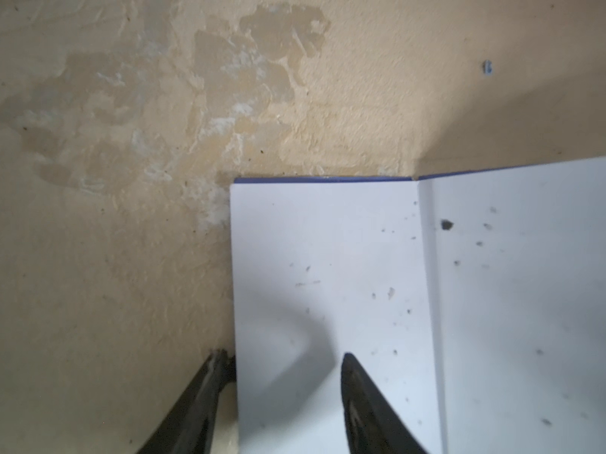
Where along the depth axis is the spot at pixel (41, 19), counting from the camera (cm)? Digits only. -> 7.8
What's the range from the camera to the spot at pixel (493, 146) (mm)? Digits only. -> 119
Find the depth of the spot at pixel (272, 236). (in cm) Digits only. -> 9.3
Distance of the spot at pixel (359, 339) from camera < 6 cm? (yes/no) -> no
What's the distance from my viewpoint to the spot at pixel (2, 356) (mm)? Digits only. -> 75
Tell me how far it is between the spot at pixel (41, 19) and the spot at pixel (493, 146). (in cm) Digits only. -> 18.2
